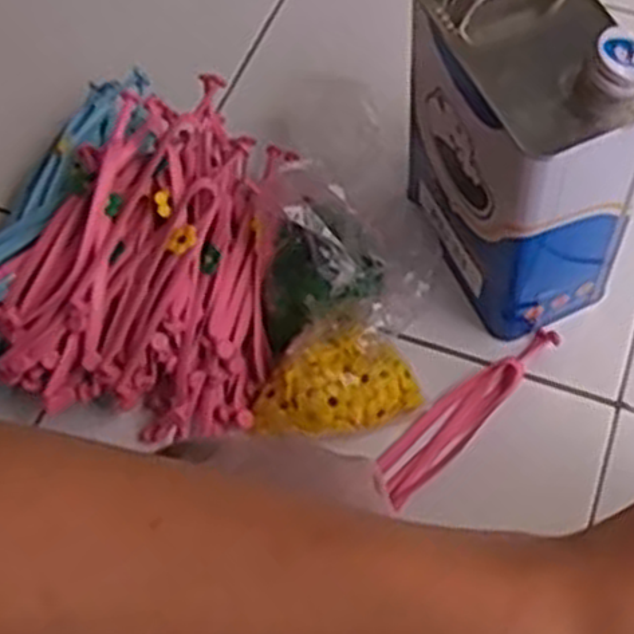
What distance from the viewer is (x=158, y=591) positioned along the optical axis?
26.4cm

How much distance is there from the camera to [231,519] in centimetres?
26.2

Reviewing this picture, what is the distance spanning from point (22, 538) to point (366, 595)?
0.287ft

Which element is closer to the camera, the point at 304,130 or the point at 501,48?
the point at 501,48

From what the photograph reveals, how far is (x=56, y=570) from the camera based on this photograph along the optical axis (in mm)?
266

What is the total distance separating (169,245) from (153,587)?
0.468 meters

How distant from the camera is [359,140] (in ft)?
2.620

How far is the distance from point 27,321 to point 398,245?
0.266 m

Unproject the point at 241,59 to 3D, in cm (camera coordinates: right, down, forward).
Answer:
(-6.9, -23.5, 91.0)

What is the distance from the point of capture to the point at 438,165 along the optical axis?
0.707 metres

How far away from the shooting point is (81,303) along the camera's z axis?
0.708m

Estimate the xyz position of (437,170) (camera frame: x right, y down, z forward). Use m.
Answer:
(0.086, -0.105, 0.709)

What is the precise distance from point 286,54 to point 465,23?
0.344m

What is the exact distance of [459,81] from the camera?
2.020 feet

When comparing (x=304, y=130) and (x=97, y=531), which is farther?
(x=304, y=130)

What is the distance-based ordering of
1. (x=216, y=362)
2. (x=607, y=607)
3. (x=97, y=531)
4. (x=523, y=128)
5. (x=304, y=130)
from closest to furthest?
(x=607, y=607) → (x=97, y=531) → (x=523, y=128) → (x=216, y=362) → (x=304, y=130)

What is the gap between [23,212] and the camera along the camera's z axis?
0.762 metres

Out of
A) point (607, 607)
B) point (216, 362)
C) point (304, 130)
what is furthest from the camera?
point (304, 130)

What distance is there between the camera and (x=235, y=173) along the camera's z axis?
29.37 inches

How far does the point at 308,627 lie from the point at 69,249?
0.507m

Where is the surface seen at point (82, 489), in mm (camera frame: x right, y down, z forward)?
(-59, 44, 273)

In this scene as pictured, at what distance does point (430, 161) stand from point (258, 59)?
27.4cm

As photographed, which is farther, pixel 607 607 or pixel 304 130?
pixel 304 130
